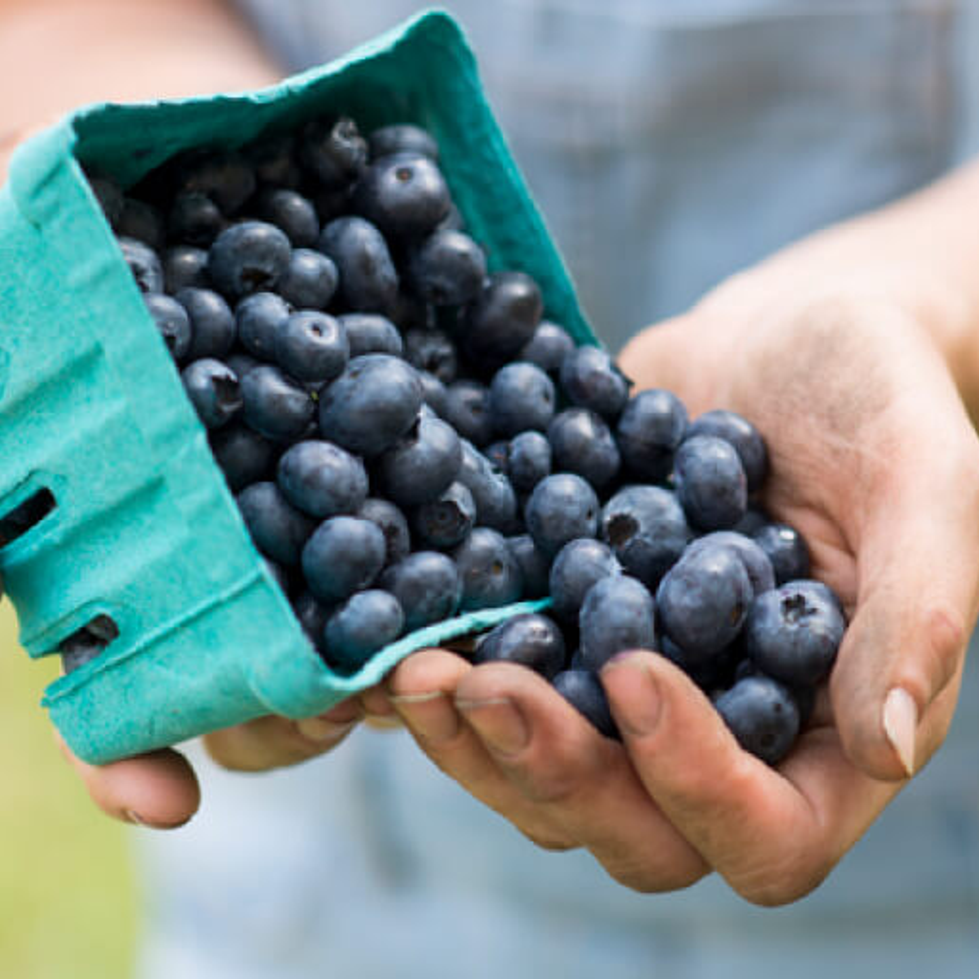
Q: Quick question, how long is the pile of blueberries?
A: 148 mm
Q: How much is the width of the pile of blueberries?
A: 99 mm
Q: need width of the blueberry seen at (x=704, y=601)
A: 19 mm
